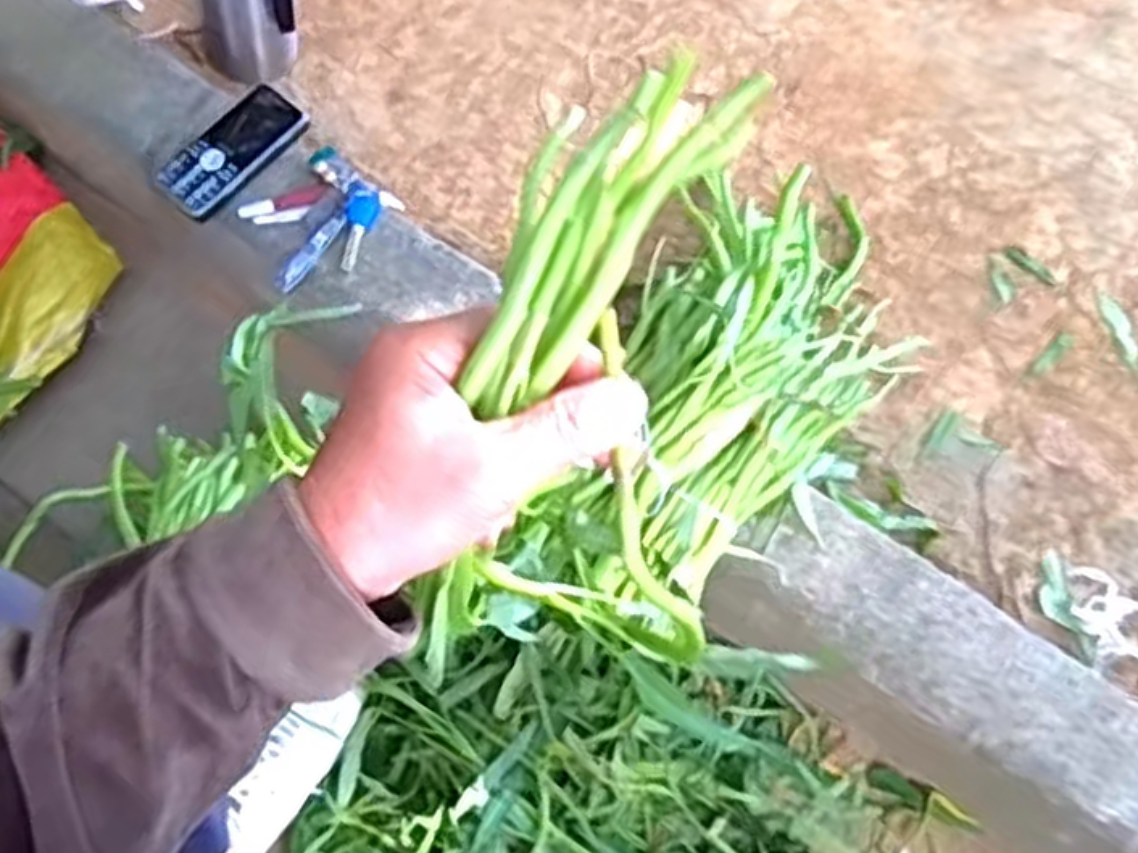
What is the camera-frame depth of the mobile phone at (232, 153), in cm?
86.0
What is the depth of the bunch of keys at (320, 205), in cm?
85.5
